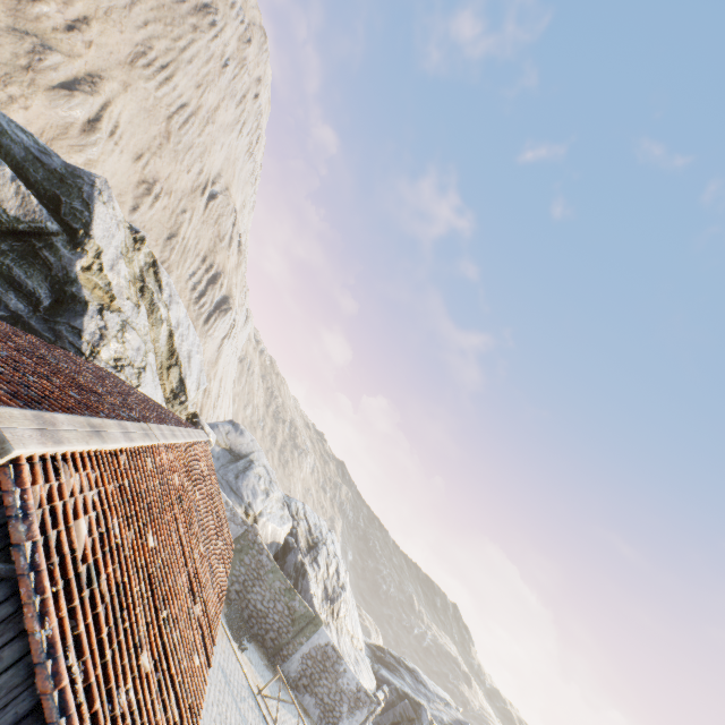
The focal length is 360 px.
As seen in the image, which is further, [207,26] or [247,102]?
[247,102]

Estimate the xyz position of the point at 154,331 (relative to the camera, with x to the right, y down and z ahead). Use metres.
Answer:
(-10.21, -1.53, 17.81)

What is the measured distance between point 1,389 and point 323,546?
1246 inches

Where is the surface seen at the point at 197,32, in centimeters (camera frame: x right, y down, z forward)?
(-1996, -4000, 4391)

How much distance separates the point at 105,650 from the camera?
3.37 meters

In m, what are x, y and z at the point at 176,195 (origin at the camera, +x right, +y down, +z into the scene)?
(-21.00, -18.83, 40.84)

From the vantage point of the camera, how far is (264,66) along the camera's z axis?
66.6 m

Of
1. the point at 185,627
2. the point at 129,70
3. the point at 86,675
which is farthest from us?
the point at 129,70

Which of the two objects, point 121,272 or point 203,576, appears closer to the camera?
point 203,576

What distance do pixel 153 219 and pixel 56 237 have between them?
26.7 metres

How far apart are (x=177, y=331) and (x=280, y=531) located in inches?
577

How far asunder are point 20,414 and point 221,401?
4872cm

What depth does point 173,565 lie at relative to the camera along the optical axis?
5988 millimetres

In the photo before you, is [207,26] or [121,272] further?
[207,26]

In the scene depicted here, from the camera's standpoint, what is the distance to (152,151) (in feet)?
121

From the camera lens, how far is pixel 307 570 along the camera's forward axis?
80.0ft

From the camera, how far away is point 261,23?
65812 millimetres

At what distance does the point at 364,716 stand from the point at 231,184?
64.4 m

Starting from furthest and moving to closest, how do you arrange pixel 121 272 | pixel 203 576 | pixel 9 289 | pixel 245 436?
pixel 245 436
pixel 121 272
pixel 9 289
pixel 203 576

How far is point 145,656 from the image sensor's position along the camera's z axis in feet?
13.6

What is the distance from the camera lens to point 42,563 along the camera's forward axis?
280 cm

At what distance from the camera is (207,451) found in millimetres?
13508

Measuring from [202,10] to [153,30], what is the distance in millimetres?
12511
